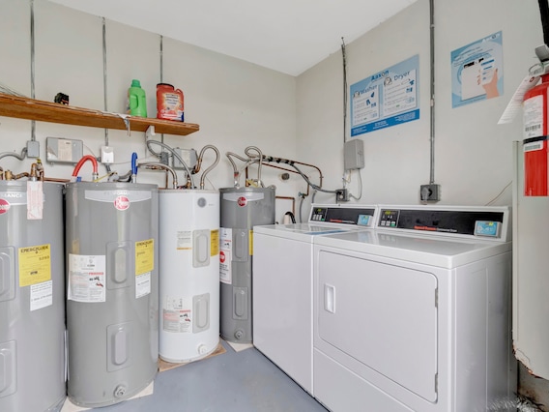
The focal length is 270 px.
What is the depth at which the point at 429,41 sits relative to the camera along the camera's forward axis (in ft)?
5.61

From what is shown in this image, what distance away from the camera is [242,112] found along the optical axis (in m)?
2.50

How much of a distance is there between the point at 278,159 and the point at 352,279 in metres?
1.58

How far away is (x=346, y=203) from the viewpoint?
2147 mm

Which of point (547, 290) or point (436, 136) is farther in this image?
point (436, 136)

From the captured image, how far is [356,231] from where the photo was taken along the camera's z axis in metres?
1.61

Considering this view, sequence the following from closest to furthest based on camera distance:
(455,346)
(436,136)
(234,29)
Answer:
(455,346) → (436,136) → (234,29)

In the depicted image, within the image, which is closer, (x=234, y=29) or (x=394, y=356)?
(x=394, y=356)

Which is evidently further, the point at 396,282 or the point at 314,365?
the point at 314,365

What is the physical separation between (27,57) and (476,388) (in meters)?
2.87

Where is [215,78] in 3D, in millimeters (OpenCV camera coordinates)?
(-516, -1104, 2362)

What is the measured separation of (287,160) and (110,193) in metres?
1.62

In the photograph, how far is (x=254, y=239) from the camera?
74.2 inches

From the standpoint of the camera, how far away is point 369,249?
1.13 m

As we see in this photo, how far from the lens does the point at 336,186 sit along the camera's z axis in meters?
2.37

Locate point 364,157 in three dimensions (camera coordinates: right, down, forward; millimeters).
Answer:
(711, -383, 2144)

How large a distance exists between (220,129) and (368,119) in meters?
1.22

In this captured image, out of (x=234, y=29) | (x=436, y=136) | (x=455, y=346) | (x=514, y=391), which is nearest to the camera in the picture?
(x=455, y=346)

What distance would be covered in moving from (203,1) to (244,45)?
0.55 metres

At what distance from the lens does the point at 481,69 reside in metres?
1.50

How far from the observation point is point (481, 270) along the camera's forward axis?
1013 mm

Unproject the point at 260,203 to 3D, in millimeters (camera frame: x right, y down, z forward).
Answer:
(-101, -17, 1962)

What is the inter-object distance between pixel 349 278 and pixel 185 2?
1958mm
